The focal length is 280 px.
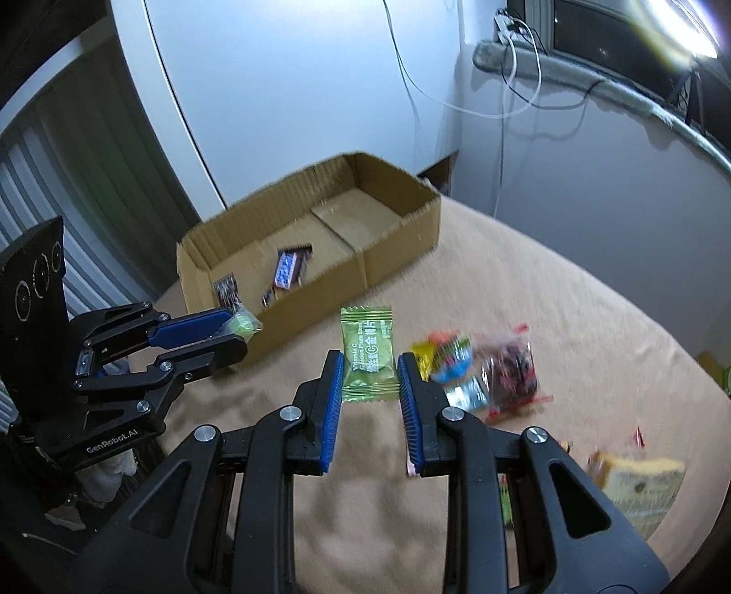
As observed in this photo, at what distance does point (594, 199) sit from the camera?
1.555 feet

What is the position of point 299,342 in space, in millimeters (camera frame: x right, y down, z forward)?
(-62, 49, 248)

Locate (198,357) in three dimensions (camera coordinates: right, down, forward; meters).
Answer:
(-0.090, 0.036, 0.127)

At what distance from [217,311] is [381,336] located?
104mm

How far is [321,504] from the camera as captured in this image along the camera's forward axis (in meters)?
0.161

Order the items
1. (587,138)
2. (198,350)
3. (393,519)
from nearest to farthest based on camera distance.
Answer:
(198,350), (393,519), (587,138)

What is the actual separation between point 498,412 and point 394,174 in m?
0.265

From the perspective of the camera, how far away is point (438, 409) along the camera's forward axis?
83 millimetres

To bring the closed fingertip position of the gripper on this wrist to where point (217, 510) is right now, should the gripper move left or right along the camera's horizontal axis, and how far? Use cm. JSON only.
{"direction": "left", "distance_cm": 4.0}

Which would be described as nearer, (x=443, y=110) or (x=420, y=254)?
(x=420, y=254)

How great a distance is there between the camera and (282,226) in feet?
1.153

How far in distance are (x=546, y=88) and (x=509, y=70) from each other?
9.1 cm

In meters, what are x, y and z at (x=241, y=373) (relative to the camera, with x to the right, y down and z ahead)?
(-0.117, 0.078, 0.234)

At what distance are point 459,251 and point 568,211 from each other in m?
0.500

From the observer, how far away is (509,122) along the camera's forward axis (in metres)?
0.530

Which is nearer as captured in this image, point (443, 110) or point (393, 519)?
point (393, 519)

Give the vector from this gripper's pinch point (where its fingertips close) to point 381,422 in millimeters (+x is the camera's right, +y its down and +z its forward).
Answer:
(9, 65, 69)

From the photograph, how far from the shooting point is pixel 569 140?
17.27 inches

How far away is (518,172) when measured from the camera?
23.78 inches

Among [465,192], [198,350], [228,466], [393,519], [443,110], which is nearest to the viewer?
[228,466]

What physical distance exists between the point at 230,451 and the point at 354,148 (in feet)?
1.642

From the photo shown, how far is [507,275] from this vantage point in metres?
0.265

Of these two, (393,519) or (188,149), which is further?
(188,149)

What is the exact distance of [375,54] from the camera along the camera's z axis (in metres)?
0.359

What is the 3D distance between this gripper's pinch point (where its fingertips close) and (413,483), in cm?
11.3

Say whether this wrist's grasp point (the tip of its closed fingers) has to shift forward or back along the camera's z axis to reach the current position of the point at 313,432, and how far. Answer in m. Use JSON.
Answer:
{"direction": "back", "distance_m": 0.056}

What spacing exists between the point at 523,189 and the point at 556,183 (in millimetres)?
101
